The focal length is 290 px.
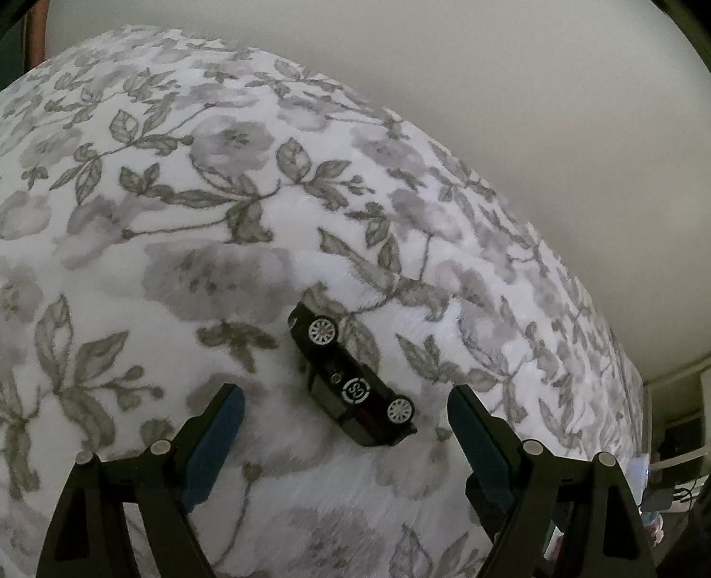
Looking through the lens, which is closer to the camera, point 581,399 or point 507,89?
point 581,399

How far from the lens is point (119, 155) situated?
0.135 m

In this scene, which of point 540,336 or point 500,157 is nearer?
point 540,336

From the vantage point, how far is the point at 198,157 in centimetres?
16.0

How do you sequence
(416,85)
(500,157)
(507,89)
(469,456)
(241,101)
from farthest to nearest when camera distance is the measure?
(500,157)
(416,85)
(507,89)
(241,101)
(469,456)

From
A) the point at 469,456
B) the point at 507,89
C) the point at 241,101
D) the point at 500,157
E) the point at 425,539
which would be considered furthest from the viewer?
the point at 500,157

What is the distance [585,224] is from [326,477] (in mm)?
424

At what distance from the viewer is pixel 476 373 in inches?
6.73

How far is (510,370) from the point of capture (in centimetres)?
18.6

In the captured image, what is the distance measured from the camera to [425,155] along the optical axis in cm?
27.0

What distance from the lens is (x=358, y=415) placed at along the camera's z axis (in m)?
0.106

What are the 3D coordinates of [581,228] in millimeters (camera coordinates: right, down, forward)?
(315, -90, 314)

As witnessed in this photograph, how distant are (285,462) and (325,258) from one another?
0.100 m

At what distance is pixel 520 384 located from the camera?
0.605ft

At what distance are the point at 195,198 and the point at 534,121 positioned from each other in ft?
1.163

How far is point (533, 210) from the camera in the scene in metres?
0.332

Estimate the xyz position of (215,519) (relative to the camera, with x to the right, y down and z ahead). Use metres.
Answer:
(-0.058, 0.094, 0.082)

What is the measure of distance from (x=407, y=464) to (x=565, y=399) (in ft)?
0.575

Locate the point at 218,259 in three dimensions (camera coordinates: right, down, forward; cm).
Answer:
(-6.3, -1.4, 12.5)

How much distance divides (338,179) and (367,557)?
23.1cm

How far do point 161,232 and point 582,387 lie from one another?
14.94 inches

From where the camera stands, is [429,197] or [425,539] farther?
[429,197]

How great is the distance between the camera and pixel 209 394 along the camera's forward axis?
107 mm
